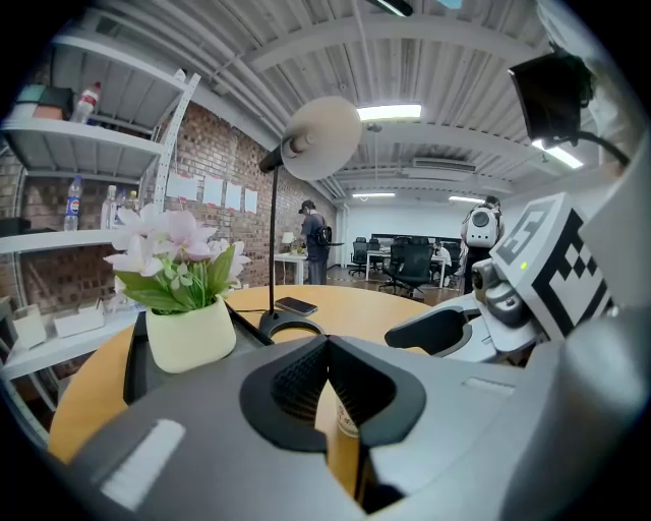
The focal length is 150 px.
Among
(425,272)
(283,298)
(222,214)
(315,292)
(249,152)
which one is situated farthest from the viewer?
(425,272)

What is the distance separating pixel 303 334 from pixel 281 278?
88.78 inches

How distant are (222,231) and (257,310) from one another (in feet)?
4.55

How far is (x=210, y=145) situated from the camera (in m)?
1.10

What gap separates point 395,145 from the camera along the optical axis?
2.35 m

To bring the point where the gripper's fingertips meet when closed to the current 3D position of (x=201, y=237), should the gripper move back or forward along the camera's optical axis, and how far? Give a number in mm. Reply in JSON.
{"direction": "forward", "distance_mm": 26}

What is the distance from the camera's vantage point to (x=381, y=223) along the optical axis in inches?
181.47

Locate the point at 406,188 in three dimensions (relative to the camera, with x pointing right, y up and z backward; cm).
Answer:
(253.2, 219.8, -410.9)

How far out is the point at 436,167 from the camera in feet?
7.67

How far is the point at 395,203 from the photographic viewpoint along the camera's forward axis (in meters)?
4.32

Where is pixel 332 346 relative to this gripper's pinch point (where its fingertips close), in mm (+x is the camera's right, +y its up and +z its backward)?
(-2, -4, 16)

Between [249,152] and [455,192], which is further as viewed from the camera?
[455,192]

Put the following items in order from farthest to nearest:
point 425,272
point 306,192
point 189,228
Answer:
point 306,192
point 425,272
point 189,228

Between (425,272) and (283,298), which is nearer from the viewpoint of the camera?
(283,298)

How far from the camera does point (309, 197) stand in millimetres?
3391

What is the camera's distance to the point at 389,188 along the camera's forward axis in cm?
428.4

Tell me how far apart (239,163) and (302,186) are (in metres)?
1.67

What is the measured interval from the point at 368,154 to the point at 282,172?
6.111 ft

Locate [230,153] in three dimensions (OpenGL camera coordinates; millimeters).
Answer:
(-1042, 1202, -1349)

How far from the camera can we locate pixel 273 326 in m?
0.34

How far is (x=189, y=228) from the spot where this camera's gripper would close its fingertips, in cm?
17.7

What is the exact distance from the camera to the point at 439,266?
3269 mm

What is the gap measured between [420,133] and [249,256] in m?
3.08

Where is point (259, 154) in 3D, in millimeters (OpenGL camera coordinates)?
(-877, 1467, -1774)

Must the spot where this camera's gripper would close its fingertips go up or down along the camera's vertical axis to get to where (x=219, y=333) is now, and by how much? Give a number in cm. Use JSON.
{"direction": "down", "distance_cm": 4.1}

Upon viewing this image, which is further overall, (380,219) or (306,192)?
(380,219)

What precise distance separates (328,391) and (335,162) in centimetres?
39.9
